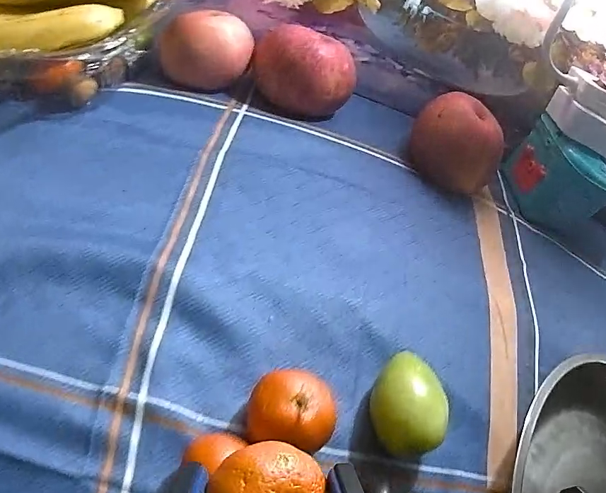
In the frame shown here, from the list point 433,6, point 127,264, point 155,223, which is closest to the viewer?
point 127,264

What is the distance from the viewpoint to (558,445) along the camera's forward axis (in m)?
0.234

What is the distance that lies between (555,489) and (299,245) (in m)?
0.228

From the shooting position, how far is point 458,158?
30.6cm

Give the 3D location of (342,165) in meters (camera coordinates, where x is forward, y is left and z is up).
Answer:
(0.307, -0.028, 0.058)

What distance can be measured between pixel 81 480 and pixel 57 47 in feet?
0.874

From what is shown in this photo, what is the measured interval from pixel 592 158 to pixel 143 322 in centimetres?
36.8

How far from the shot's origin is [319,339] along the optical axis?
220 millimetres

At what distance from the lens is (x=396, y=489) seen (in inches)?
7.30

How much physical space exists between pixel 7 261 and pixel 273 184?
165 millimetres

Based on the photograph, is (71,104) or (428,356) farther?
(71,104)

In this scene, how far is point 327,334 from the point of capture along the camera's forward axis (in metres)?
0.223

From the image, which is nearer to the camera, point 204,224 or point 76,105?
point 204,224

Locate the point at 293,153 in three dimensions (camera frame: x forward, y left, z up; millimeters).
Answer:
(299, 6, 65)

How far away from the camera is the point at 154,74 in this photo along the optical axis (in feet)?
1.043

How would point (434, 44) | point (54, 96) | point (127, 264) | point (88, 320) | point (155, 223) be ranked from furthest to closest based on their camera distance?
point (434, 44)
point (54, 96)
point (155, 223)
point (127, 264)
point (88, 320)

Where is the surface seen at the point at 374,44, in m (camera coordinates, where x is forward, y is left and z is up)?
(0.351, -0.064, 0.181)

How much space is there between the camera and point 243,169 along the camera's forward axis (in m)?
0.277

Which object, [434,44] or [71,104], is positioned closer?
[71,104]

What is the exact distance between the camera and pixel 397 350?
22.9 centimetres

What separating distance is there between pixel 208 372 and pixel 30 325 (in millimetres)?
93

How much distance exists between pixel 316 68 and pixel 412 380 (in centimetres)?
22.5

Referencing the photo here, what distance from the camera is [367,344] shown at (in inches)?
8.89
